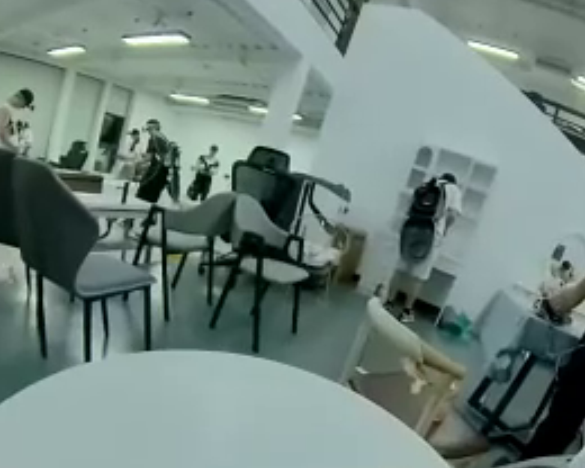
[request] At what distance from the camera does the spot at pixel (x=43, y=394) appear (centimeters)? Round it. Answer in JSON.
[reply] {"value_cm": 30}
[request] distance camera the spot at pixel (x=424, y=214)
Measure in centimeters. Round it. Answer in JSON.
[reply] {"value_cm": 325}
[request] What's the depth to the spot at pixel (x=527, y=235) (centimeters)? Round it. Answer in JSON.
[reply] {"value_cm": 361}
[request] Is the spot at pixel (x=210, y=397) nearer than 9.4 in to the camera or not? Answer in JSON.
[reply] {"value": false}
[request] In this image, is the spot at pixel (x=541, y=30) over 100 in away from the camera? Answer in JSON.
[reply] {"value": true}
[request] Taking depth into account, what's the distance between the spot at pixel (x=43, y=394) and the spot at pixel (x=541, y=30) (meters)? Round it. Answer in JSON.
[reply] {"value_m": 9.03}
